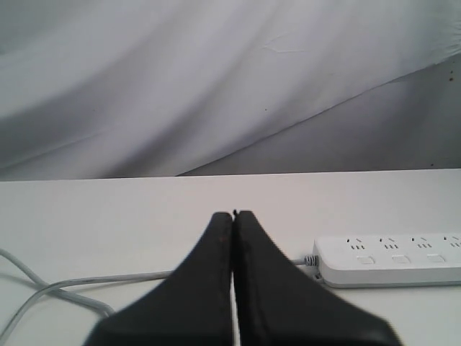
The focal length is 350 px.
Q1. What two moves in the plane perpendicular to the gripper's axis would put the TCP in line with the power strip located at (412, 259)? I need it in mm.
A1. 210 mm right / 185 mm down

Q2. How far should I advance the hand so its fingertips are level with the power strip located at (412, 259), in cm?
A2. 24.6 cm

